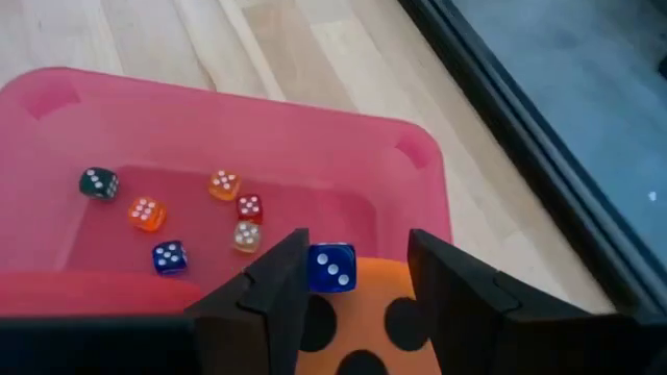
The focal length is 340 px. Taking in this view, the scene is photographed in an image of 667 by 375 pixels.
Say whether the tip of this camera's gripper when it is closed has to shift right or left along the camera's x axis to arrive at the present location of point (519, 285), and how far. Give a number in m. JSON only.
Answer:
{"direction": "right", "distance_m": 0.028}

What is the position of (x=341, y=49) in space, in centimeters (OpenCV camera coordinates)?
(0.7, -11.3, 27.5)

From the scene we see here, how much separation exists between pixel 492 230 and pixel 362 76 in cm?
15.1

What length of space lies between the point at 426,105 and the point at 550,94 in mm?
1634

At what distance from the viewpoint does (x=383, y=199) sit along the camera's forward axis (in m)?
0.216

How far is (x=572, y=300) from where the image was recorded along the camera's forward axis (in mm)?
224

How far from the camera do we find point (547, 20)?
1834 millimetres

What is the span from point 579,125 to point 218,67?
175.0 cm

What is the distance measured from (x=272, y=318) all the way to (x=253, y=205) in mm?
141

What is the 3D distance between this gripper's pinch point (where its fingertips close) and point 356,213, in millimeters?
108

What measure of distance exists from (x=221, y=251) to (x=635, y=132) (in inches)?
80.57

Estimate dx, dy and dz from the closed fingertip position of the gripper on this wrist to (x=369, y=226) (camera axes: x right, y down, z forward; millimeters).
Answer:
(13, 6, 106)

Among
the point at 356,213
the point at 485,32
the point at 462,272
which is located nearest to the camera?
the point at 462,272

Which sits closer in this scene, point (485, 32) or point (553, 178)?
point (553, 178)

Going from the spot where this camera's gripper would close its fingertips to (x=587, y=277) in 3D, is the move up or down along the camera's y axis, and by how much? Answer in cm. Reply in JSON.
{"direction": "down", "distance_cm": 4.4}

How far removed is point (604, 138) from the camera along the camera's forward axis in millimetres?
1505

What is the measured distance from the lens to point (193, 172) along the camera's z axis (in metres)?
0.204

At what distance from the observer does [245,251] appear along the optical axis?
192 mm

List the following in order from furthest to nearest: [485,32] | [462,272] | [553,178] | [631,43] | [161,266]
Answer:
1. [631,43]
2. [485,32]
3. [553,178]
4. [161,266]
5. [462,272]

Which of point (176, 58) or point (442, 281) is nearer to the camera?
point (442, 281)

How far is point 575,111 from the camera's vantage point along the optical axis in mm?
1541

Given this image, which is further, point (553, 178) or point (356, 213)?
point (553, 178)

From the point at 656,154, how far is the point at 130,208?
82.50 inches

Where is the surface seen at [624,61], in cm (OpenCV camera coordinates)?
(159.5, -68.9, 182.3)

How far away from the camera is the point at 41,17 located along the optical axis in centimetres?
22.3

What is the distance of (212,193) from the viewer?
7.91 inches

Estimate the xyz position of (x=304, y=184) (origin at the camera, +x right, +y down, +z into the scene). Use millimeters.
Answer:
(-18, -2, 217)
